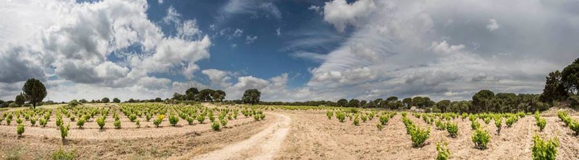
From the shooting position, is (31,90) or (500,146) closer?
(500,146)

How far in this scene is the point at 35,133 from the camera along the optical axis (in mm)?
20203

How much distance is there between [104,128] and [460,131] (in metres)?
27.0

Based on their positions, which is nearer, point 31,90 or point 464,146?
point 464,146

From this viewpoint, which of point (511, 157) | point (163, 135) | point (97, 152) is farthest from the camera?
point (163, 135)

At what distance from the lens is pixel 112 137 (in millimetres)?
19828

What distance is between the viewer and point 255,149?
16938 mm

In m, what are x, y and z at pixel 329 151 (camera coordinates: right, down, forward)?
(2.36, 4.17, 16.69)

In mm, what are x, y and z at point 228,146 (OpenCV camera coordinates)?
(-3761, 4119, 17578)

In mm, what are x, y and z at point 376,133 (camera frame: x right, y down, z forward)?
(7008, 4267, 22844)

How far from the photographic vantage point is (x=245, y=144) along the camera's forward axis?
1847cm

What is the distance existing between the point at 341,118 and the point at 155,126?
20.0 meters

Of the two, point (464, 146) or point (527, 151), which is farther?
point (464, 146)

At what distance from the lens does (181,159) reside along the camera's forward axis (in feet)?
47.9

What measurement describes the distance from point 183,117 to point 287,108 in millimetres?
41353

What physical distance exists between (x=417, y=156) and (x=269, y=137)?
11.2 metres

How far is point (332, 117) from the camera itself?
4250 centimetres

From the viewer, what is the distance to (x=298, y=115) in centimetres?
4697

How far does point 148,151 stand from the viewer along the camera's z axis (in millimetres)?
16922

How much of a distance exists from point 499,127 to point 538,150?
9854 mm

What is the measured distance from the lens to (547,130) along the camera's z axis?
620 inches

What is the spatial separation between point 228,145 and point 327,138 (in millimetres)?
7491

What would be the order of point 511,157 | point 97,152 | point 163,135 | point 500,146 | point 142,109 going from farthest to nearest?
1. point 142,109
2. point 163,135
3. point 97,152
4. point 500,146
5. point 511,157
